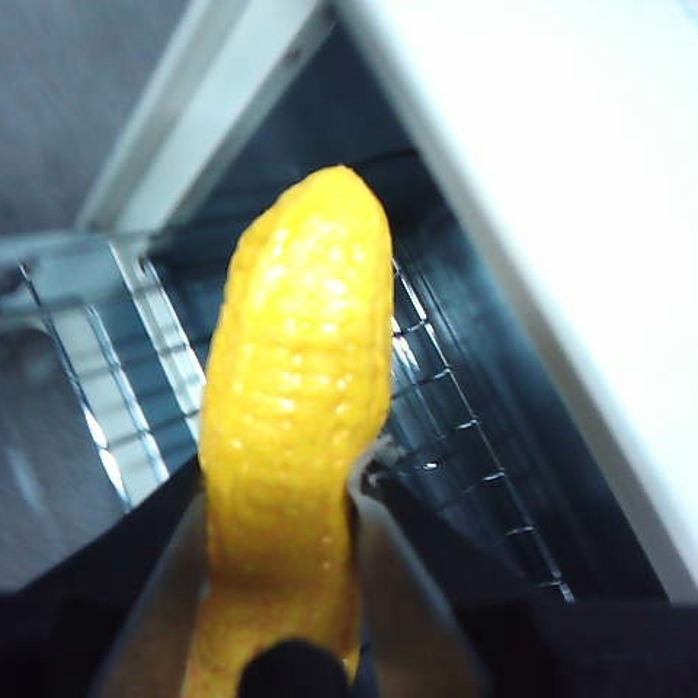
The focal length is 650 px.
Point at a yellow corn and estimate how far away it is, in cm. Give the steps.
Position in the image: (298, 374)
Opposite edges: (203, 426), (371, 440)
Apparent span = sqrt((371 - 203)**2 + (440 - 426)**2) = 169 px
Actual span ~ 3.0 cm
Distance = focal length * actual span / apparent span = 650 * 3.0 / 169 = 11.5 cm
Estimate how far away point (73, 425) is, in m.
0.270
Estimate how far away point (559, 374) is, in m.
0.136
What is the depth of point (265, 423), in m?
0.109
